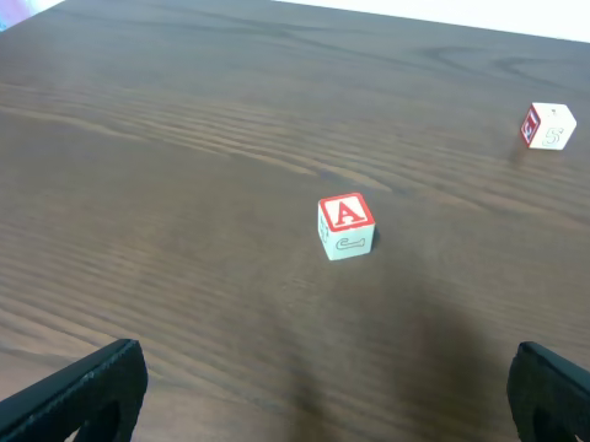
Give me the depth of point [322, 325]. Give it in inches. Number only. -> 9.3
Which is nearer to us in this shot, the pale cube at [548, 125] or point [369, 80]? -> pale cube at [548, 125]
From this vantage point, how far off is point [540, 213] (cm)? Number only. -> 29.0
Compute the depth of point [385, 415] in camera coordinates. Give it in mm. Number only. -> 201
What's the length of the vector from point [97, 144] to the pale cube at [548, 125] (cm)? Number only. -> 38.7
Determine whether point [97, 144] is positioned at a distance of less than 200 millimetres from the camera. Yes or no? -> No.
